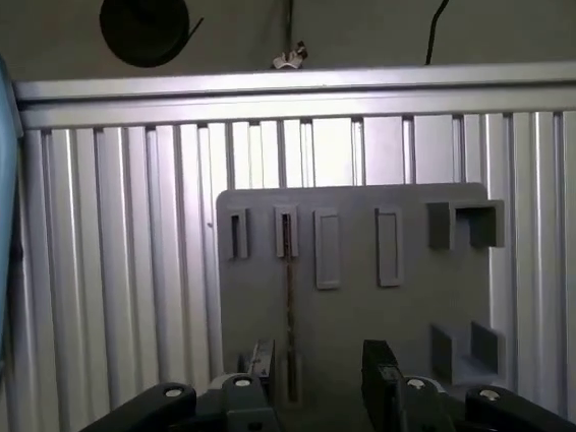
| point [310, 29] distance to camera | 1105 millimetres |
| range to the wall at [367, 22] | 1106 millimetres |
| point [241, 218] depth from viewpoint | 282 millimetres |
